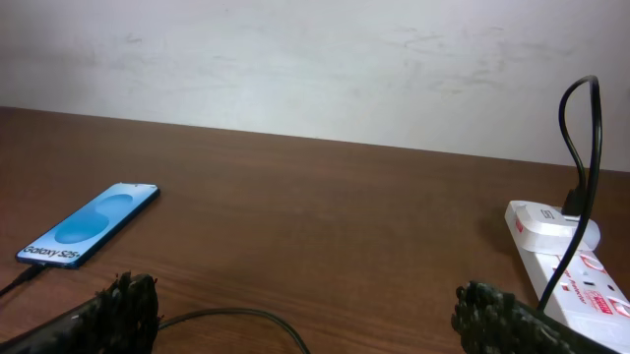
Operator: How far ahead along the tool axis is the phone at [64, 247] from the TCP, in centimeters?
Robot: Approximately 20.7 cm
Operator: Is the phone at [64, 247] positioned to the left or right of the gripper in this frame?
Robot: Left
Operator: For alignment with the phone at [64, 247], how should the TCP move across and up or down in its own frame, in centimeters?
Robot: Left by 27.1 cm / down by 14.3 cm
